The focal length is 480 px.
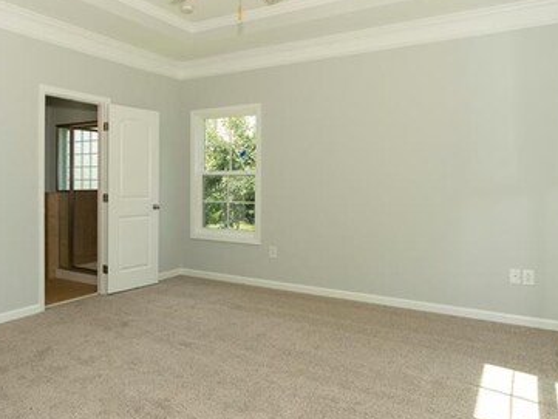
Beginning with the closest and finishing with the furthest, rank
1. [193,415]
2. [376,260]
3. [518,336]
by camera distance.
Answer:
[193,415] → [518,336] → [376,260]

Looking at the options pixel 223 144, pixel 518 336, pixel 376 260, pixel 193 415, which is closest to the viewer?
pixel 193 415

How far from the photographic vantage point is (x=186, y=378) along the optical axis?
9.67ft

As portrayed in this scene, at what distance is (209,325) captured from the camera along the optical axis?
13.2 feet

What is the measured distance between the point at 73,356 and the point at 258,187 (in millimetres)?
2793

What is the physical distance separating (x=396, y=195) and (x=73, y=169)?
4.78 meters

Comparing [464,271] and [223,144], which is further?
[223,144]

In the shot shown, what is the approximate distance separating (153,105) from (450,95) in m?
3.16

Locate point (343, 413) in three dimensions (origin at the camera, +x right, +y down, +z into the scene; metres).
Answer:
(0.32, 1.05, 2.60)

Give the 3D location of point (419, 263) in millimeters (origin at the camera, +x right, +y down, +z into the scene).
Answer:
(1270, 486, 4619)

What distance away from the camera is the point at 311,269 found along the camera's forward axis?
5161 mm

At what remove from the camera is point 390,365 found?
129 inches

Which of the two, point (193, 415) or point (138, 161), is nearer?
point (193, 415)

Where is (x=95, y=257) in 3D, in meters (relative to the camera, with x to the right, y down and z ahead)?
(-2.50, 0.65, 6.35)

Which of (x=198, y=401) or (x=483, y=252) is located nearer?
(x=198, y=401)

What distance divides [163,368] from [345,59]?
3404 mm

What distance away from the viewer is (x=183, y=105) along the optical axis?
5.85 m

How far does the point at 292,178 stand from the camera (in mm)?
5215

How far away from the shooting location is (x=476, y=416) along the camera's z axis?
2.65 m

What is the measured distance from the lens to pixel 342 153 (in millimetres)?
4942

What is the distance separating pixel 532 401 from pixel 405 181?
7.32 ft

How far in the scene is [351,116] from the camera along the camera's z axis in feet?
16.0

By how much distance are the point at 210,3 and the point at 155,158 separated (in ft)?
6.37
